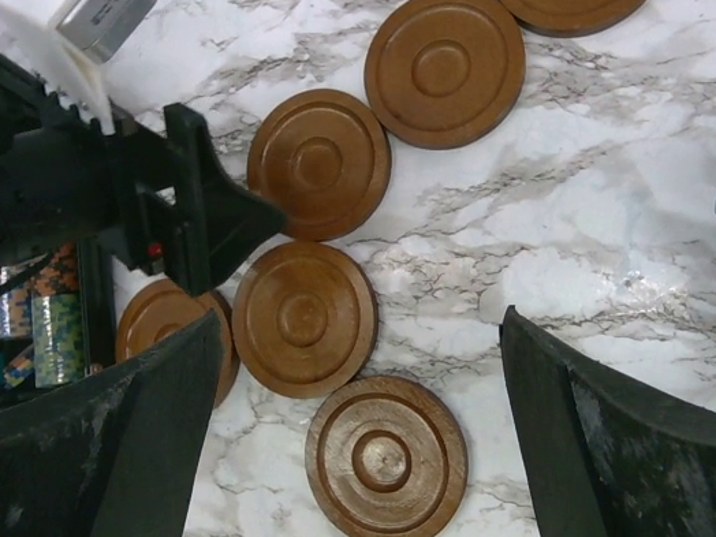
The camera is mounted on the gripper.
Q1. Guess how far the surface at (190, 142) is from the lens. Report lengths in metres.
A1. 0.242 metres.

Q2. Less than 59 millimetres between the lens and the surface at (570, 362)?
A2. No

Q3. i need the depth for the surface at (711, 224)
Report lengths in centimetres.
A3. Around 30.0 centimetres.

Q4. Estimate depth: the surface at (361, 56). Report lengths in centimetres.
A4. It's about 38.7 centimetres away.

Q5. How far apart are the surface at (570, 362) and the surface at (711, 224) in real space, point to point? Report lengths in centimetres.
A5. Estimated: 25.8 centimetres.

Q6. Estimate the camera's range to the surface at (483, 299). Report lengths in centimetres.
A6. Estimated at 34.4 centimetres.

